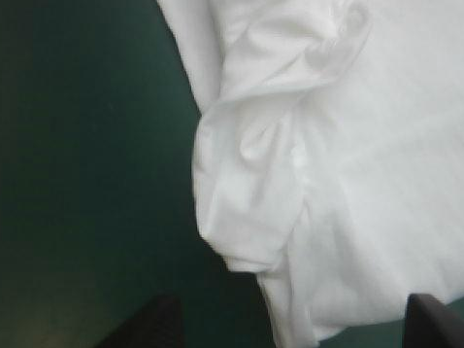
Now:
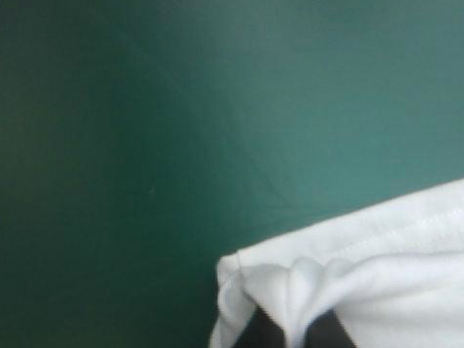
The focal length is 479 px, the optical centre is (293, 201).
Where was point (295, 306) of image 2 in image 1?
moved
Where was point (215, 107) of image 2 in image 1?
out of view
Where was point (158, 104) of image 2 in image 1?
out of view
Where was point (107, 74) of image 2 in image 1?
out of view
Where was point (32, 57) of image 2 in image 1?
out of view
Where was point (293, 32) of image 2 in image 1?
out of view
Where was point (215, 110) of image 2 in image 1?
out of view
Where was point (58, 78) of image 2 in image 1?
out of view
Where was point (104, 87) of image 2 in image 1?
out of view
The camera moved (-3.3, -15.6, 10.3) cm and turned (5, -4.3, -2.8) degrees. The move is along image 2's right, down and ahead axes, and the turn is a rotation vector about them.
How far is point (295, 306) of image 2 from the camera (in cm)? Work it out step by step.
In image 1: it moved, so can't triangulate
Depth ≈ 10.9 cm
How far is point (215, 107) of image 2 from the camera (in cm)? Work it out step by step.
In image 1: out of view, so can't triangulate
Depth ≈ 18.4 cm
